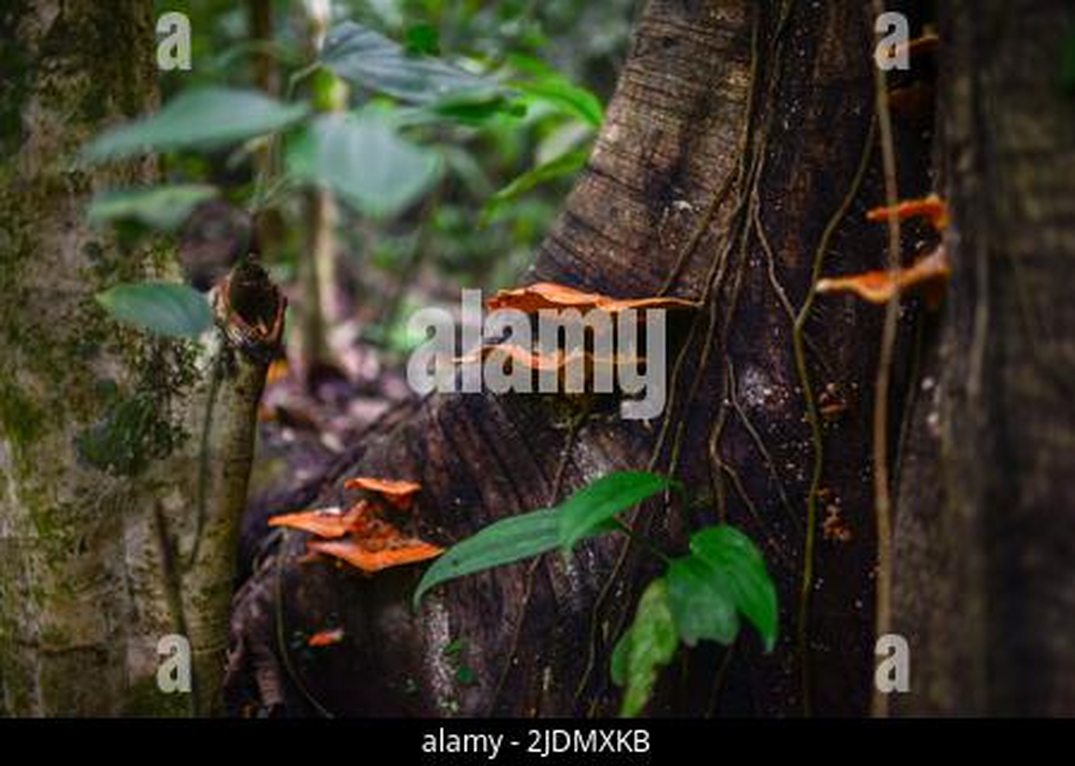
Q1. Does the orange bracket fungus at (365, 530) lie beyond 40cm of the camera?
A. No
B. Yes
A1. B. Yes

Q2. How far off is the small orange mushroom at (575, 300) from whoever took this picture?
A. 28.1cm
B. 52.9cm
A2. B. 52.9cm

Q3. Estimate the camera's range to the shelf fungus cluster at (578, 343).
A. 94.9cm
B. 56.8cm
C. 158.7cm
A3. B. 56.8cm

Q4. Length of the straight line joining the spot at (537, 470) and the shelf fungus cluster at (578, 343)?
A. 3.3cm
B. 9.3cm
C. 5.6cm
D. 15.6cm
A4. C. 5.6cm

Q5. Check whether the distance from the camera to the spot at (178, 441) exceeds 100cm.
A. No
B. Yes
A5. A. No

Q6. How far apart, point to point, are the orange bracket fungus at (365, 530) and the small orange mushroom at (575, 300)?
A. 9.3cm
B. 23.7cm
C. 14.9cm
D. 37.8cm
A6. C. 14.9cm

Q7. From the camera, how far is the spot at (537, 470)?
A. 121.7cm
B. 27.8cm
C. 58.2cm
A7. C. 58.2cm

